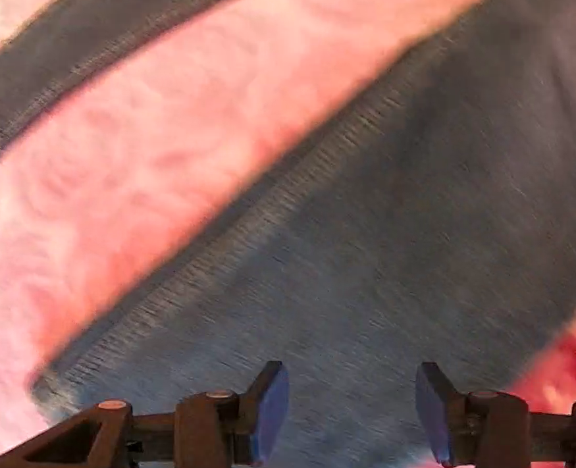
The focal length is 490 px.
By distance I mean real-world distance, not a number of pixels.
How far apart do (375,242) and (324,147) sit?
2.31 inches

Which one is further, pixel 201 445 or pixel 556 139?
pixel 556 139

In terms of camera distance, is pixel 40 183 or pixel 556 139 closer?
pixel 556 139

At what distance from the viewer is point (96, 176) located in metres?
0.308

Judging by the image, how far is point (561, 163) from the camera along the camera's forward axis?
0.216 metres

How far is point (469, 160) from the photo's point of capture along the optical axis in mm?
229

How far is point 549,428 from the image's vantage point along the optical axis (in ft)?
0.284

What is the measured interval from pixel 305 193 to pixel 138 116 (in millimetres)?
139

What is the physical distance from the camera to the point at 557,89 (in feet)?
0.736

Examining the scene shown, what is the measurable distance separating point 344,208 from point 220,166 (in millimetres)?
82

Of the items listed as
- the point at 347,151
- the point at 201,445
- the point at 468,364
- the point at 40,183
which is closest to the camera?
the point at 201,445

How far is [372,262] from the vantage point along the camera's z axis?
22.9 centimetres

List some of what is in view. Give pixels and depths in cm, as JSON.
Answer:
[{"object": "jeans", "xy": [495, 164], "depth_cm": 22.4}]

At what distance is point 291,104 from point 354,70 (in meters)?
0.043

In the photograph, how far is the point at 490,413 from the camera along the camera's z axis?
0.093 meters

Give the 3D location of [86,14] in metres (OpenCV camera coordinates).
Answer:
(-0.174, -0.186, 0.371)

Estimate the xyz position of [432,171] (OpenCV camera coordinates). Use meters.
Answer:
(0.069, -0.031, 0.234)

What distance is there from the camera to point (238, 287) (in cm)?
24.2
